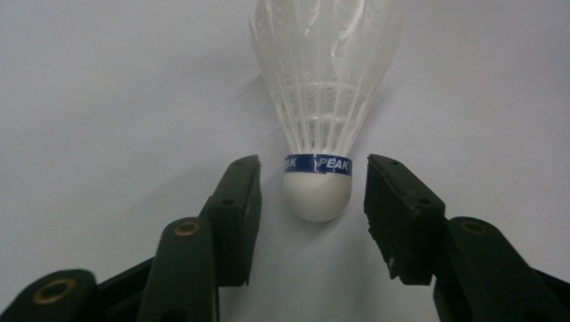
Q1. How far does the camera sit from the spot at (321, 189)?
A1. Around 10.0 centimetres.

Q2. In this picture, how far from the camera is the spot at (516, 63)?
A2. Around 18.5 centimetres.

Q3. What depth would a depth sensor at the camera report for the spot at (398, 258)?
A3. Around 7.4 centimetres.

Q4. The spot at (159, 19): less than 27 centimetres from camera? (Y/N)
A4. Y.

